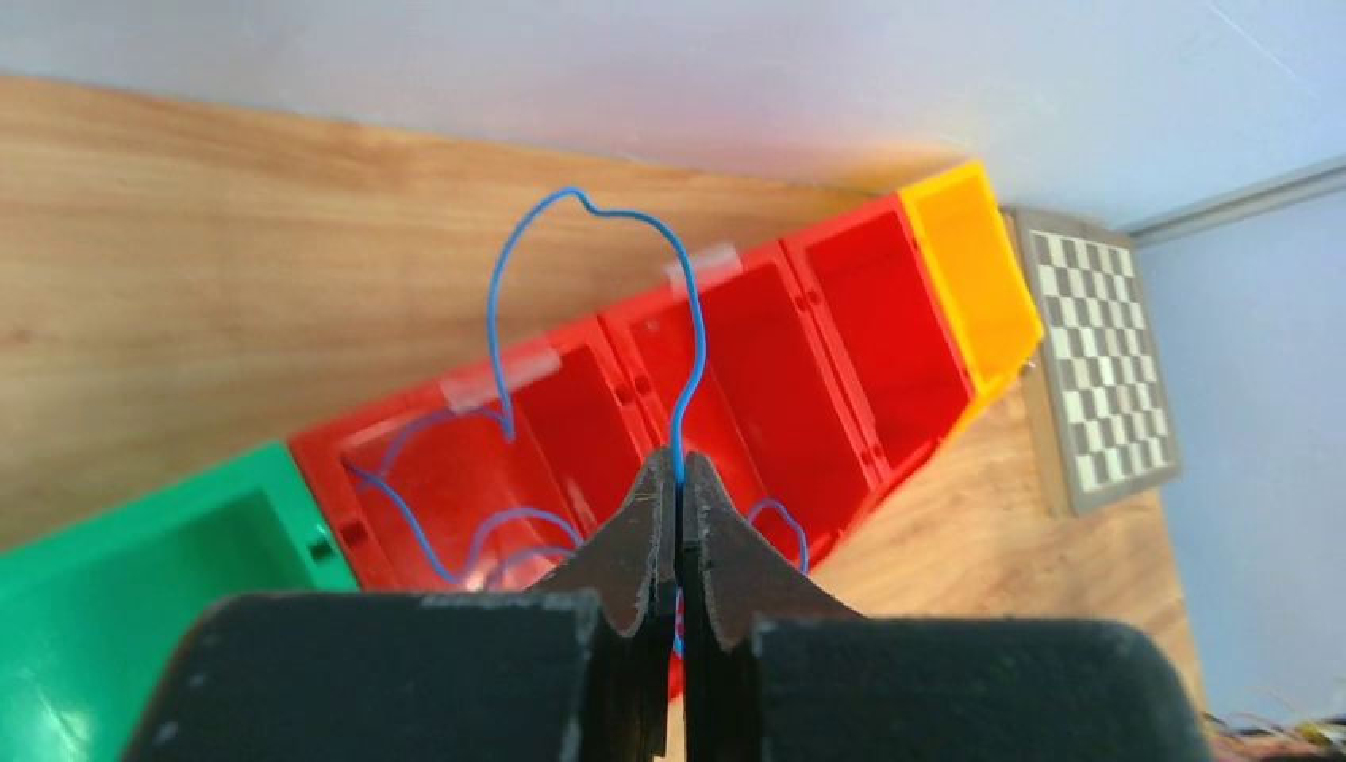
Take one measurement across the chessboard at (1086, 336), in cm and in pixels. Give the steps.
Physical size ≈ 29.1 cm
Edges: (1065, 218), (1117, 501)
Size in pixels = √((1117 − 1065)² + (501 − 218)²) = 288 px
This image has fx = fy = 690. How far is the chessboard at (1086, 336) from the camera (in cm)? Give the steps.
Distance = focal length × physical size / size in pixels = 690 × 29.1 / 288 = 69.7 cm
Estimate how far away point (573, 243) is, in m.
0.37
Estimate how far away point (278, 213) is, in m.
0.28
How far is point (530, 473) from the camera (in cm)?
32.7
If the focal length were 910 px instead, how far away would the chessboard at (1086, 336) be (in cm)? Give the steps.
Distance = focal length × physical size / size in pixels = 910 × 29.1 / 288 = 91.9 cm
